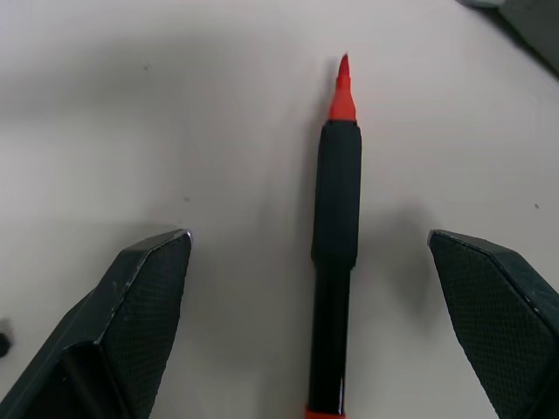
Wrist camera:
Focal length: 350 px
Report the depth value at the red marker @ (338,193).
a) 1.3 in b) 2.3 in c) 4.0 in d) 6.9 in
c
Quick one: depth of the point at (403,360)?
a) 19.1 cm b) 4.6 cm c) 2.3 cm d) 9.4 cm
d
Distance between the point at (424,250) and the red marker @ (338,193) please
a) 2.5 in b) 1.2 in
b
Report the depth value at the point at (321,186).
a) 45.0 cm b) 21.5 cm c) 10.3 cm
c
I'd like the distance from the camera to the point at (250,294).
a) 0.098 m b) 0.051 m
a
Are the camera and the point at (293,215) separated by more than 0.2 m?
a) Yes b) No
b
